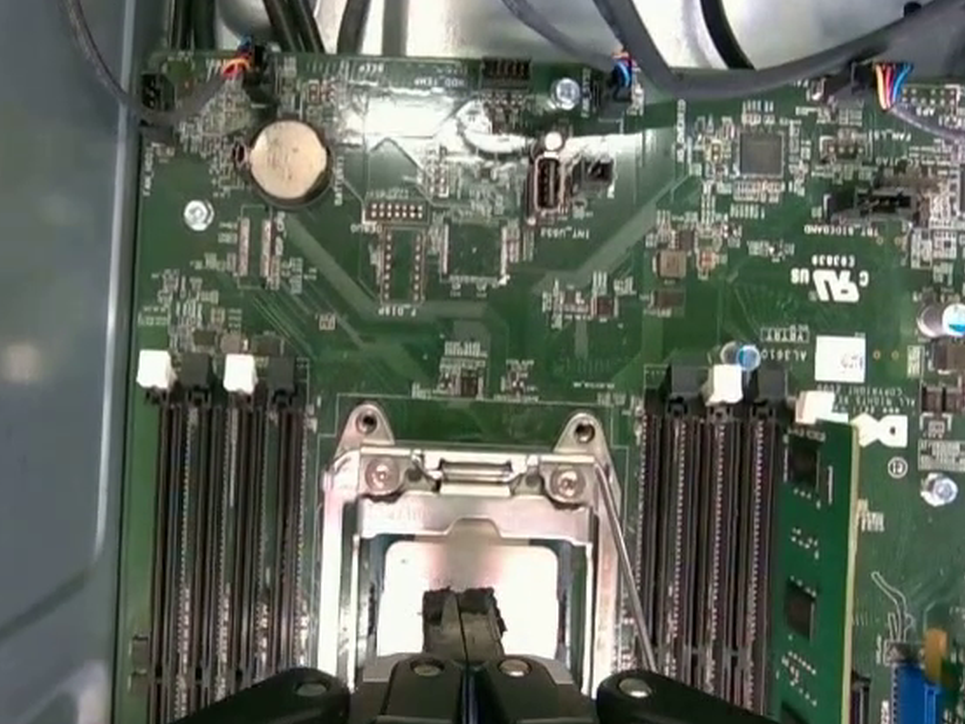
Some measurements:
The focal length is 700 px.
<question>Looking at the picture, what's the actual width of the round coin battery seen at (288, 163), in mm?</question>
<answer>The round coin battery seen at (288, 163): about 20 mm.</answer>
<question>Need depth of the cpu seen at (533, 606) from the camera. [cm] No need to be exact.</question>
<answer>Around 17 cm.</answer>
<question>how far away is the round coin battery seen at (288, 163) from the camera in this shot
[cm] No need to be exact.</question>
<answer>I'd say 17 cm.</answer>
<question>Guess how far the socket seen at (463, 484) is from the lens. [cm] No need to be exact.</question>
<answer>It's 17 cm away.</answer>
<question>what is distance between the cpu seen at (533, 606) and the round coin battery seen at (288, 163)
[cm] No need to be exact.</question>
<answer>Straight line: 13 cm.</answer>
